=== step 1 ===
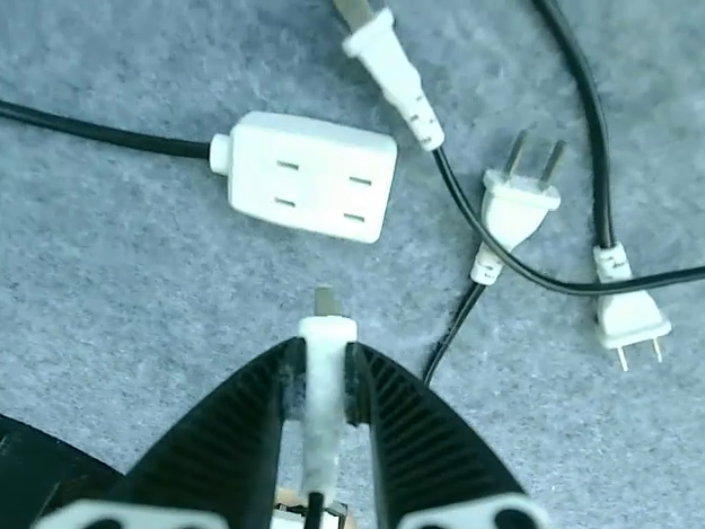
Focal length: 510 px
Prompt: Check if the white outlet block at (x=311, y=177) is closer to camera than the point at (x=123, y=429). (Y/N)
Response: Y

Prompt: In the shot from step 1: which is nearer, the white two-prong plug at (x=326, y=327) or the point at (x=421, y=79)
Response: The white two-prong plug at (x=326, y=327) is closer to the camera.

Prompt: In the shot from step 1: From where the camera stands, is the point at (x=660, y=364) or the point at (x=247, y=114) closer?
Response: Pretty sure it's the point at (x=247, y=114).

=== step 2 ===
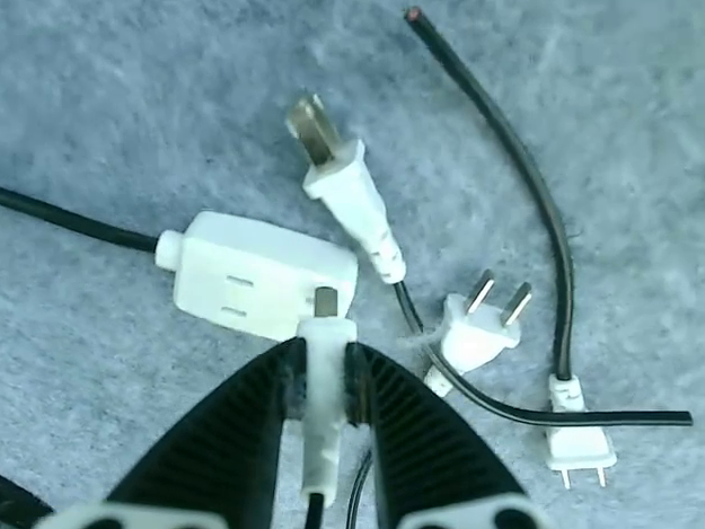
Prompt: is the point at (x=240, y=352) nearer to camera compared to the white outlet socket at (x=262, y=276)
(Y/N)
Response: N

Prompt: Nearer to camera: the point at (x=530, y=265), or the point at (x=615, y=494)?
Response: The point at (x=530, y=265) is nearer.

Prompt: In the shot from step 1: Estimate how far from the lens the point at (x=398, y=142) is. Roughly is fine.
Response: Close to 165 millimetres.

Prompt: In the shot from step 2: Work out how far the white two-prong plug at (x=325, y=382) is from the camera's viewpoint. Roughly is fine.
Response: I'd say 126 millimetres.

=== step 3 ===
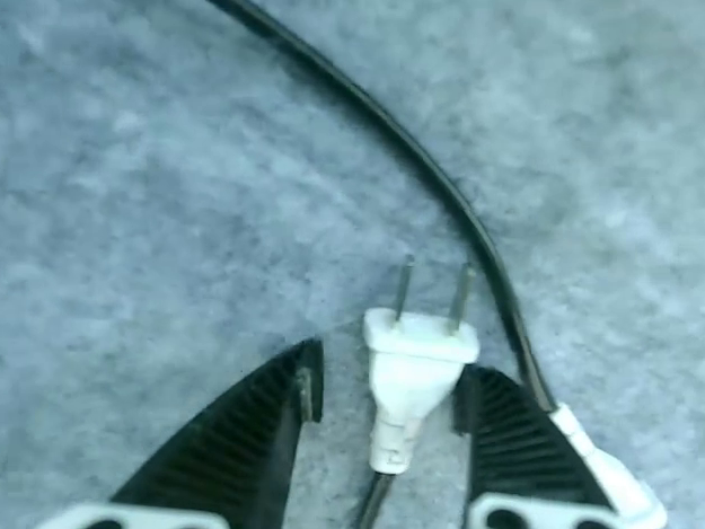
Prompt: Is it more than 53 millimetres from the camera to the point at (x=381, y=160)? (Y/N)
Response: Y

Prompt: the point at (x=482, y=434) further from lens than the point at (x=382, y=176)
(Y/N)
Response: N

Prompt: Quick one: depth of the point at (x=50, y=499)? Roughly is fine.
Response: It's about 149 millimetres away.

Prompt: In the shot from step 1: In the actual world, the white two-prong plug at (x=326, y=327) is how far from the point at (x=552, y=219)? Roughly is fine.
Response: Just about 94 millimetres.

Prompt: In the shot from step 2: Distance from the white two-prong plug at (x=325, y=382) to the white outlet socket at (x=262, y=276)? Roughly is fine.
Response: About 38 millimetres, straight-line.

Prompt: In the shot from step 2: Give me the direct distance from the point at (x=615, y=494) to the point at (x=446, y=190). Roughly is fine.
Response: Around 159 millimetres, point to point.

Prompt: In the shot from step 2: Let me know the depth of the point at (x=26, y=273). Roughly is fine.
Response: Maybe 172 millimetres.

